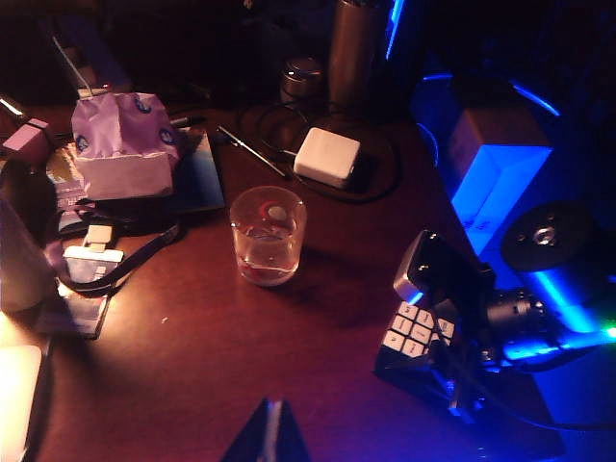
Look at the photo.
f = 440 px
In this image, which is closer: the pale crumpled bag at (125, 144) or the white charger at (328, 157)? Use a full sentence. Of the pale crumpled bag at (125, 144) and the white charger at (328, 157), the lower depth value goes to the pale crumpled bag.
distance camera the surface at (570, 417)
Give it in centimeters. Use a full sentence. The estimated depth of the surface at (570, 417) from the camera is 123.3 cm.
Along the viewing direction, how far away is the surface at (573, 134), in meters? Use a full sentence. The range from the camera to the surface at (573, 134) is 1.937 m.
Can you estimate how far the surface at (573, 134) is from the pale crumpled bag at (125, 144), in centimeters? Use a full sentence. The direct distance between the pale crumpled bag at (125, 144) and the surface at (573, 134) works out to 200.3 cm.
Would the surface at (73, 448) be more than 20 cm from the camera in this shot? Yes
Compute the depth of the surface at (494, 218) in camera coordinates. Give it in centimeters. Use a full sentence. The surface at (494, 218) has a depth from the camera of 80.0 cm.
